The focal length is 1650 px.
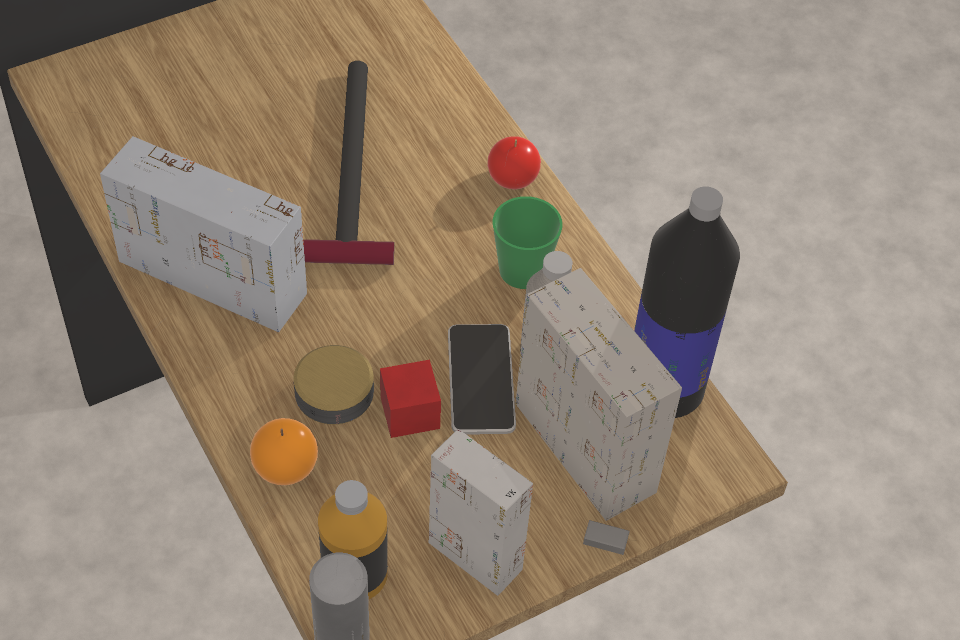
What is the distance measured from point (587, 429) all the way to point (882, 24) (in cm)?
188.8

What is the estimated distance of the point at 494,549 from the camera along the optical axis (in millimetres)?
1583

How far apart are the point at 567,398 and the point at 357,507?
0.255 metres

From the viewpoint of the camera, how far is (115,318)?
8.269 ft

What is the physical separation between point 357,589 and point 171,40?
894 mm

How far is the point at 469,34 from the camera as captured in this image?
10.489 feet

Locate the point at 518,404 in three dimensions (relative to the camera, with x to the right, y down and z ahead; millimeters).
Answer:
(41, 91, 1778)

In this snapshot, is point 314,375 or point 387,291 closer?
point 314,375

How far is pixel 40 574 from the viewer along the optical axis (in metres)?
2.470

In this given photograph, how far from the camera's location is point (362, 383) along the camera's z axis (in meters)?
1.753

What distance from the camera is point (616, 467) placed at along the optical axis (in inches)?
63.76

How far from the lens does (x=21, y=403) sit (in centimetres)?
265.0

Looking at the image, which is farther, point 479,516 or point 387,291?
point 387,291

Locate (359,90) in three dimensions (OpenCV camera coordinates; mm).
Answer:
(-148, -281, 2024)

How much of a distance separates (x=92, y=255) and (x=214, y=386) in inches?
26.89

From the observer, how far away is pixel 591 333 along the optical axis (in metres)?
1.604

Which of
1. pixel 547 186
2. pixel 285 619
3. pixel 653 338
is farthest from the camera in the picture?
pixel 285 619
